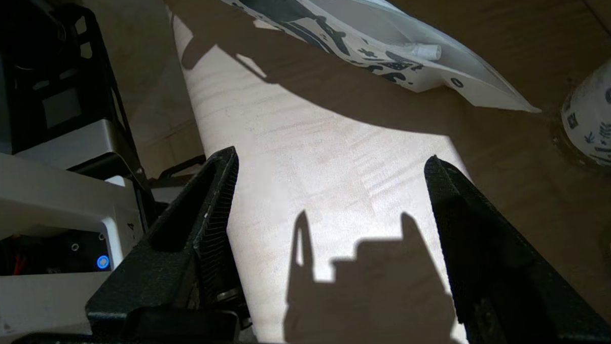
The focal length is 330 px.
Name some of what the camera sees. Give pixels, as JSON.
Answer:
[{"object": "bag", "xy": [364, 38]}, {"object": "white slider", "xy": [425, 51]}]

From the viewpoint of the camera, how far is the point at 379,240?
0.253m

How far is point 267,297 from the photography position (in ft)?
0.850

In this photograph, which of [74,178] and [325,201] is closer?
[325,201]

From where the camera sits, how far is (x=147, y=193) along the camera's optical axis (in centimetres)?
46.3

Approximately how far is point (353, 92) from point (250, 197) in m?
0.128

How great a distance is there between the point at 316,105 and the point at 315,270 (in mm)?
141

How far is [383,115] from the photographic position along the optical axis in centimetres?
27.6

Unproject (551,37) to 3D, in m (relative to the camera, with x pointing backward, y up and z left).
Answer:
(-0.266, 0.110, -0.203)

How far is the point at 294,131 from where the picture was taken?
288 millimetres

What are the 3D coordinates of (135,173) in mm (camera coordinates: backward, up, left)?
(-454, -2, 237)

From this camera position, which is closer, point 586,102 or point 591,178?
point 586,102

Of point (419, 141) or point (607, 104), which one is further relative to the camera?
point (419, 141)

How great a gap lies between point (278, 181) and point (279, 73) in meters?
0.103

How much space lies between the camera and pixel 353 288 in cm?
24.8

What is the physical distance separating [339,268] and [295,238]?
0.137 ft

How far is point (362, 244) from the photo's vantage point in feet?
0.835

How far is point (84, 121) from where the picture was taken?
0.452 metres
